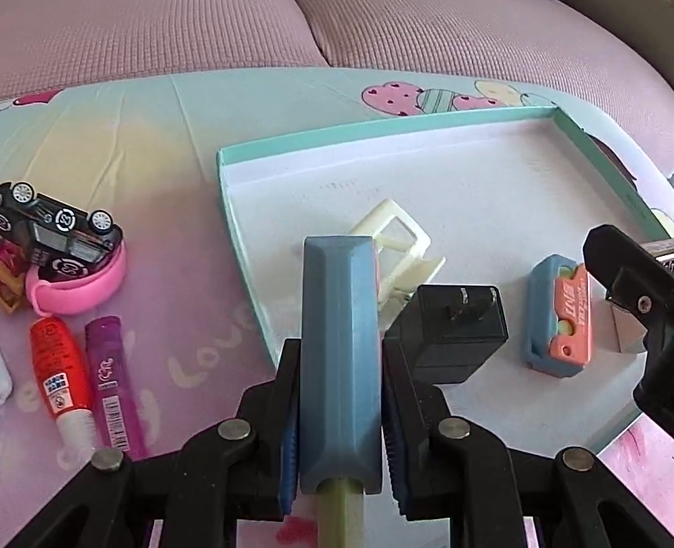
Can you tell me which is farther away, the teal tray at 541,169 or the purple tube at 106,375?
teal tray
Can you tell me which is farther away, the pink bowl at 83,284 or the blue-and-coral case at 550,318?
blue-and-coral case
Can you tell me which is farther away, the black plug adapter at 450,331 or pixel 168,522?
black plug adapter at 450,331
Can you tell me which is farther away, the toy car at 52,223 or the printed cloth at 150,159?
printed cloth
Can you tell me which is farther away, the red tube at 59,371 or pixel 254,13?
pixel 254,13
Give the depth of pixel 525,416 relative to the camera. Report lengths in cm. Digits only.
18.8
